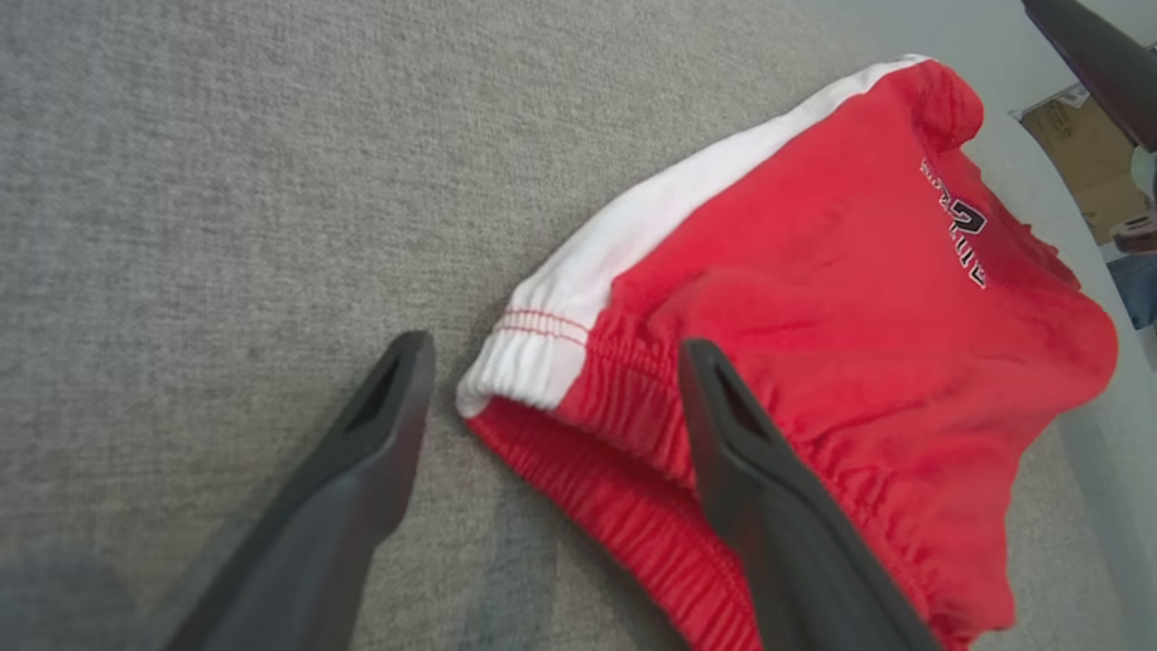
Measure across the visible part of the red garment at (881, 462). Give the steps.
Actual size ≈ 14.7 cm
Edge pixels: (655, 176), (1009, 624)
Size in the image = √((1009 - 655)² + (624 - 176)²) = 571 px
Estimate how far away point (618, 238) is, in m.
0.133
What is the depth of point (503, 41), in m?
0.152
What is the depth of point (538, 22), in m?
0.163
